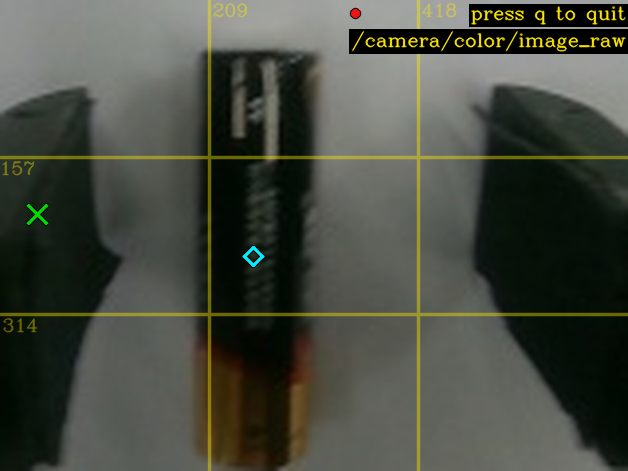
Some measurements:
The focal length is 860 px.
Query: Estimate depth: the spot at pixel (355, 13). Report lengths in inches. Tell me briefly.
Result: Around 4.2 inches.
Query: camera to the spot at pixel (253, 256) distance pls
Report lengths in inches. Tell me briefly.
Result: Roughly 4.0 inches.
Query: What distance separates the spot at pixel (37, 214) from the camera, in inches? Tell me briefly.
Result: Roughly 2.8 inches.
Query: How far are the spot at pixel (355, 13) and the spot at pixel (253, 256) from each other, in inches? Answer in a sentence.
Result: They're about 1.3 inches apart.
